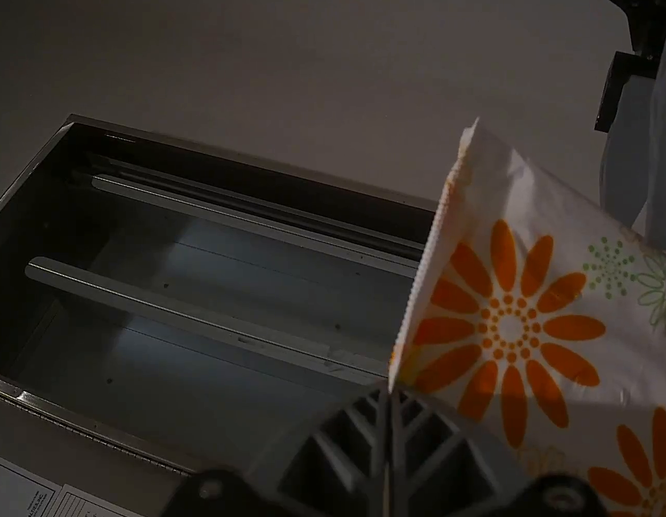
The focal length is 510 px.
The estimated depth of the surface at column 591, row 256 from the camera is 5 in.
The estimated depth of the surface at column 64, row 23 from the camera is 32 in.
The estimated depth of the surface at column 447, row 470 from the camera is 4 in.
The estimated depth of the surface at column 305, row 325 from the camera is 21 in.
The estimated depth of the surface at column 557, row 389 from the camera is 5 in.
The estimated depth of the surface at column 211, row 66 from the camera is 28 in.
